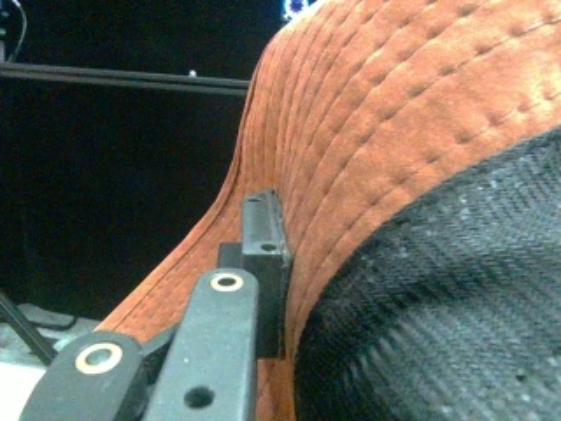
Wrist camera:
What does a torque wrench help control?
How tightly a bolt is fastened
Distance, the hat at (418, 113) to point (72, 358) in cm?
about 7.3 cm
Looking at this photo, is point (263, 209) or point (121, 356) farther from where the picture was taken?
point (263, 209)
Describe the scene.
A curved piece of orange fabric with rows of stitching, probably a hat brim, fills much of the view, with dark woven fabric at the lower right. Dark gripper parts with small round holes reach in from the lower left and touch the orange fabric. The background is mostly black, with a thin horizontal rail across the upper left.
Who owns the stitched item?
I can't tell from the photo who owns it.
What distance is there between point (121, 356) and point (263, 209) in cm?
about 6.2 cm
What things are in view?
Orange stitched fabric, dark woven fabric, gripper parts, a dark rail
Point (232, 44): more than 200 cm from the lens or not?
no
